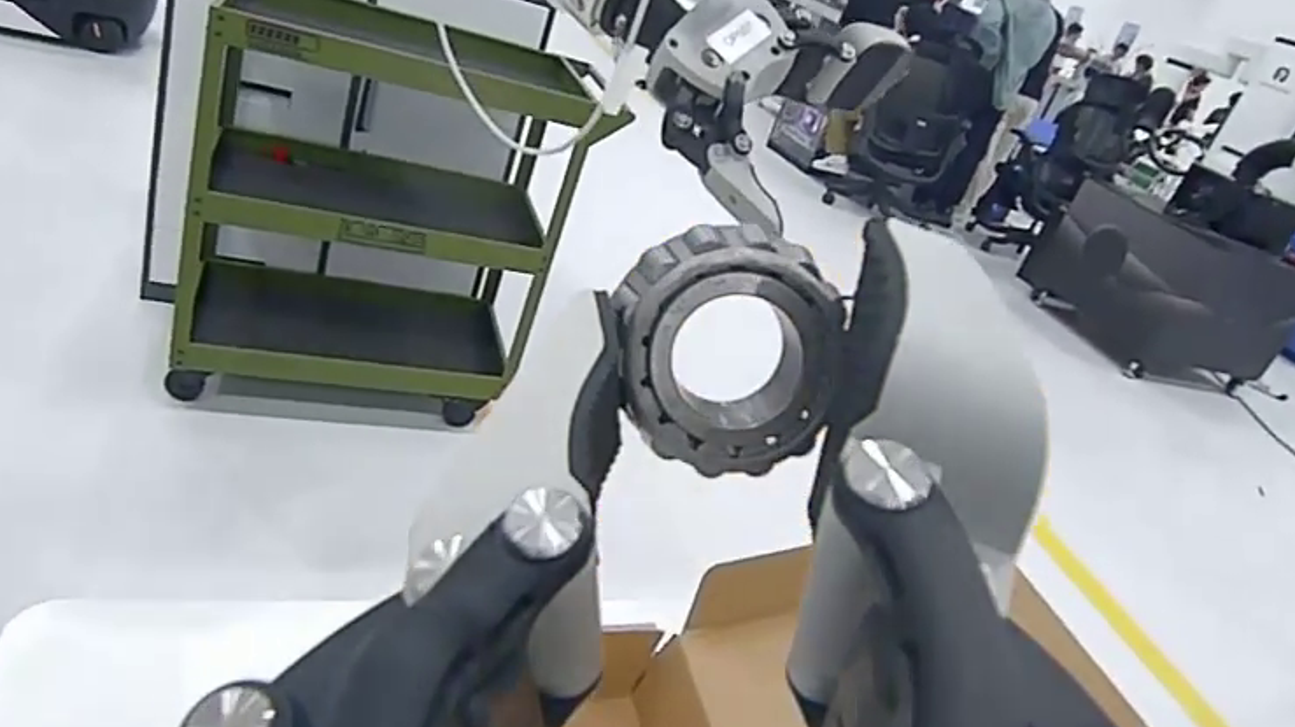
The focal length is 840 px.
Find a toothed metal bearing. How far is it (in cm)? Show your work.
Position in the image: (750, 435)
Opposite edges: (724, 227), (734, 474)
Size in pixels = √((734 − 724)² + (474 − 227)²) = 247 px
Physical size ≈ 3.6 cm
Distance from the camera = focal length × physical size / size in pixels = 840 × 3.6 / 247 = 12.2 cm
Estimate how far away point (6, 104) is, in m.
2.39
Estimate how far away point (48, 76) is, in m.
2.64
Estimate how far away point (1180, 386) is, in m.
3.42
